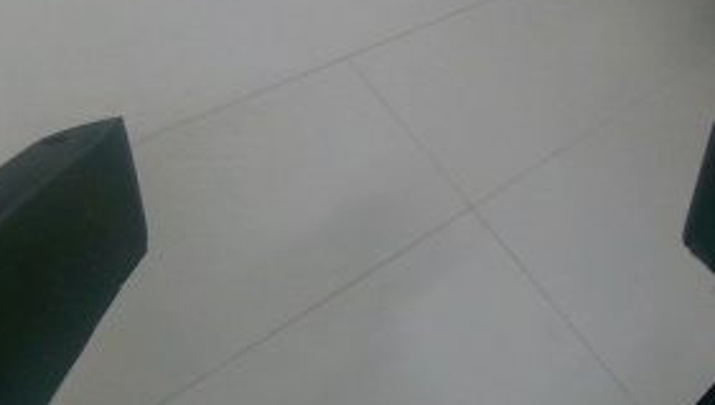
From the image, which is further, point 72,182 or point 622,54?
point 622,54

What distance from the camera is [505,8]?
290 mm

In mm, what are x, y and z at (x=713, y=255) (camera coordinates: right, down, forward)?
(52, 8, 78)

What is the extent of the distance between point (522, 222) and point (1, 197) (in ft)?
0.646

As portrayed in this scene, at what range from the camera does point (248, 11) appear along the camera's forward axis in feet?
0.853

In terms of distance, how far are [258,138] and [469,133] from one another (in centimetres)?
9.3

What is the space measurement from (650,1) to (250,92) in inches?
9.59

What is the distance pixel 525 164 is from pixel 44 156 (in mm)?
206

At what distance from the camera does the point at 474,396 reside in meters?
0.190

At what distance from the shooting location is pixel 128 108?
0.734ft

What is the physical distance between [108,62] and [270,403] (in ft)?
0.510

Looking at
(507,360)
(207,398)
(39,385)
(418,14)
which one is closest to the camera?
(39,385)

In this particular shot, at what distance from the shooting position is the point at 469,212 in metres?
0.226

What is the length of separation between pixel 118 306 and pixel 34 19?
5.45 inches

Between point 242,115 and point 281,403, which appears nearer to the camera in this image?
point 281,403

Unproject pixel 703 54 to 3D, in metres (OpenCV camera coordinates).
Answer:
(0.195, -0.083, 0.299)

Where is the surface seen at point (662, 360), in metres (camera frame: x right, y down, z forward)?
(0.117, 0.060, 0.208)

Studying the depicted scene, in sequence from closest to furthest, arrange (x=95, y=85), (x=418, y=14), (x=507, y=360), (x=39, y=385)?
(x=39, y=385) → (x=507, y=360) → (x=95, y=85) → (x=418, y=14)

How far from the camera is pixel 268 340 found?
18.8 cm

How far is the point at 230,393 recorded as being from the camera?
0.178 m

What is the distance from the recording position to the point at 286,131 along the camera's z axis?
0.756 ft

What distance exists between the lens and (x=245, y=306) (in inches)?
7.58

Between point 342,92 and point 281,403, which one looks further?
point 342,92
